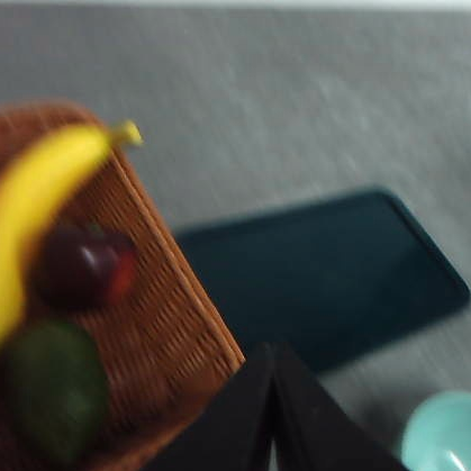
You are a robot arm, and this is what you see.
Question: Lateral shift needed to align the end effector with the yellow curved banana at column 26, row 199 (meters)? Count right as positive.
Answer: -0.174

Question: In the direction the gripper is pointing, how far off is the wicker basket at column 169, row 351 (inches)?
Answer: 7.9

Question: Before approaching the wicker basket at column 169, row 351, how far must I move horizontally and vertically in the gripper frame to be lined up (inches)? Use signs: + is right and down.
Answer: [-2.9, 5.2]

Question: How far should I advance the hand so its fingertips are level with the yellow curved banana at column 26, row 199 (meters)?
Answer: 0.240

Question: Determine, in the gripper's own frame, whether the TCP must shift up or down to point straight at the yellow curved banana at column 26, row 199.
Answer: down

